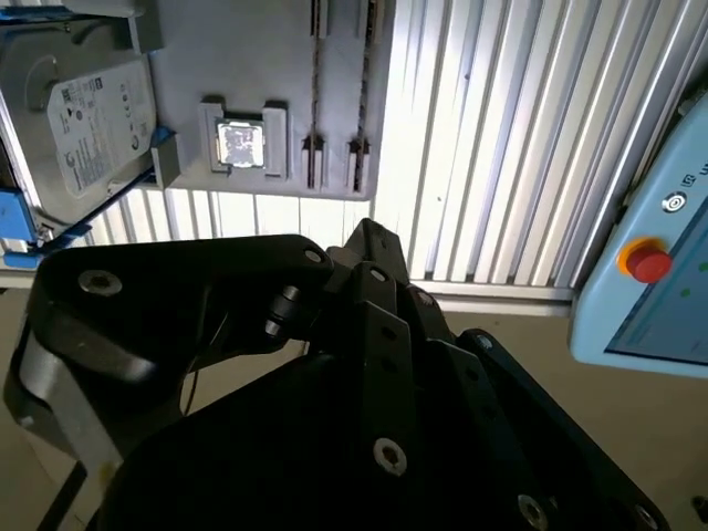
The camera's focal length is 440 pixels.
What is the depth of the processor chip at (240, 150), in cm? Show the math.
Actual size ≈ 3.4 cm
Edge pixels: (240, 122), (240, 167)
Size in the image = 167 - 122 = 45 px
Depth = focal length * actual size / size in the image = 440 * 3.4 / 45 = 33.2 cm
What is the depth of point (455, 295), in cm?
43.6
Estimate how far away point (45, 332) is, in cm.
6.8
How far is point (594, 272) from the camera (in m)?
0.375
